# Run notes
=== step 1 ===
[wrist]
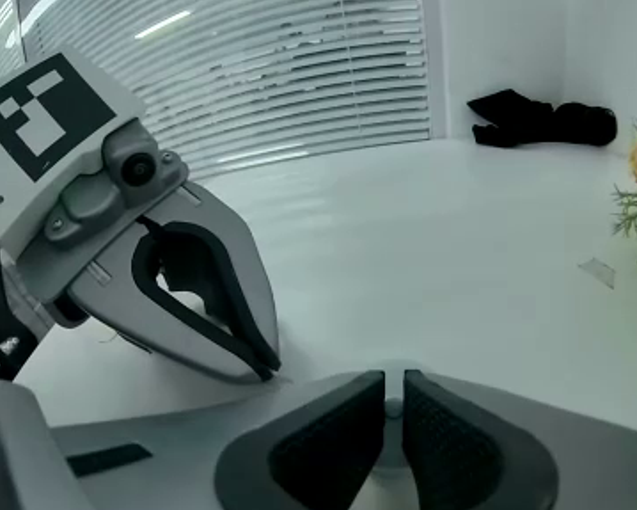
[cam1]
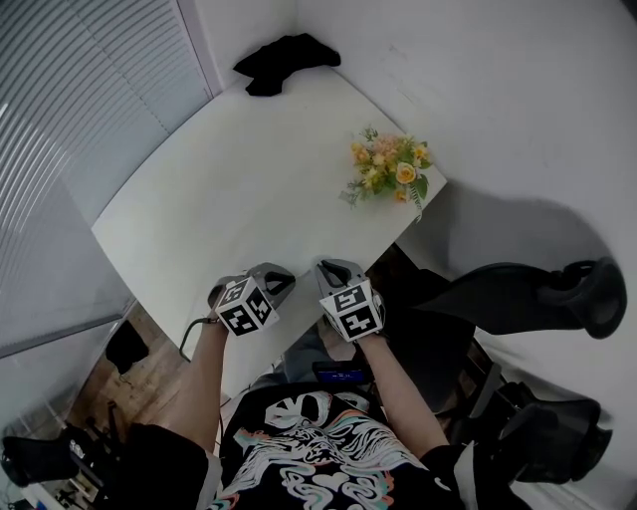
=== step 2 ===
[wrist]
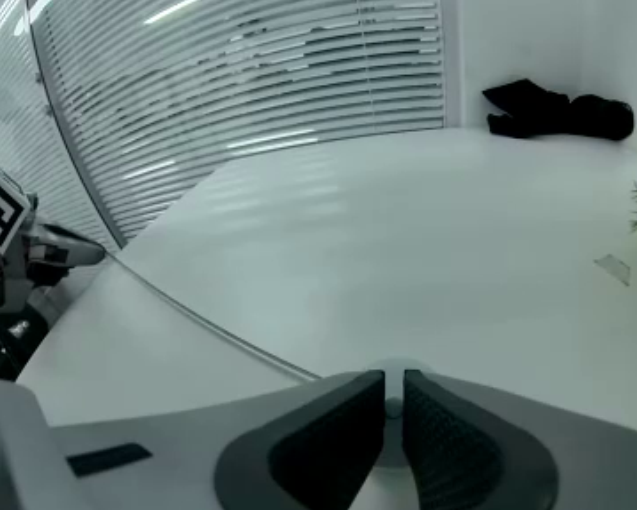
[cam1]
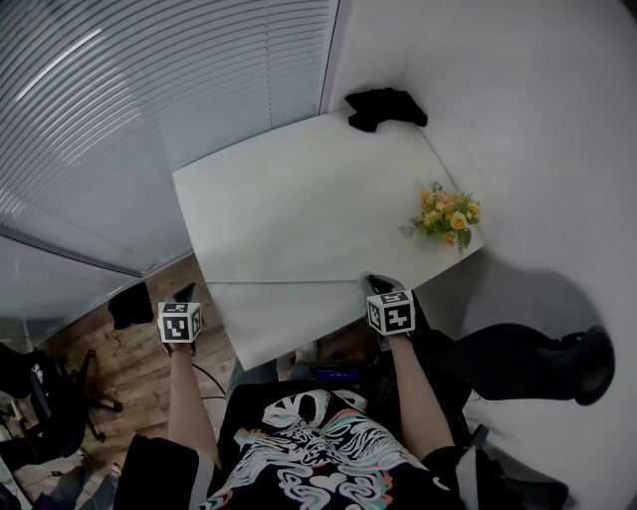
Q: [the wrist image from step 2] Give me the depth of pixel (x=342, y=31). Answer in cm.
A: The z-distance from the camera to pixel (x=342, y=31) is 42.0 centimeters.
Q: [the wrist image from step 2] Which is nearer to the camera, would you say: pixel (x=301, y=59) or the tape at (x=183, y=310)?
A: Comparing pixel (x=301, y=59) with the tape at (x=183, y=310), the nearer to the camera is the tape at (x=183, y=310).
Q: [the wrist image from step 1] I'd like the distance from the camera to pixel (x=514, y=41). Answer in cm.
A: Seen from the camera, pixel (x=514, y=41) lies at a depth of 32.9 centimeters.
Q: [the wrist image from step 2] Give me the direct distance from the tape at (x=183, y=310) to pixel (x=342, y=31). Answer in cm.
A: The distance of the tape at (x=183, y=310) from pixel (x=342, y=31) is about 52.4 centimeters.
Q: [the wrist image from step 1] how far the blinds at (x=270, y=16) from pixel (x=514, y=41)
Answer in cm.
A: Going straight from the blinds at (x=270, y=16) to pixel (x=514, y=41) covers 47.8 centimeters.
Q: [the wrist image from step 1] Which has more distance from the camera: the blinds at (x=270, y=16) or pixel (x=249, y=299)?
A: Depth comparison of pixel (x=249, y=299) and the blinds at (x=270, y=16): the farther is the blinds at (x=270, y=16).
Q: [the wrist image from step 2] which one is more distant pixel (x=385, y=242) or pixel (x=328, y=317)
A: Of pixel (x=385, y=242) and pixel (x=328, y=317), the one farther from the camera is pixel (x=385, y=242).
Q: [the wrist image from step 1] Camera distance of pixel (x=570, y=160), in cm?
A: Measured from the camera, pixel (x=570, y=160) is 26.9 centimeters away.
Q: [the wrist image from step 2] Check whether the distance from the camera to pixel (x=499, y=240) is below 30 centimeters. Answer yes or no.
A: yes
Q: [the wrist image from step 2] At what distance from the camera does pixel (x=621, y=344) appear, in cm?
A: The distance between the camera and pixel (x=621, y=344) comes out to 8.1 centimeters.
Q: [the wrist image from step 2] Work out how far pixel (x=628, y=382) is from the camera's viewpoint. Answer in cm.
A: Pixel (x=628, y=382) is at a depth of 6.7 centimeters.
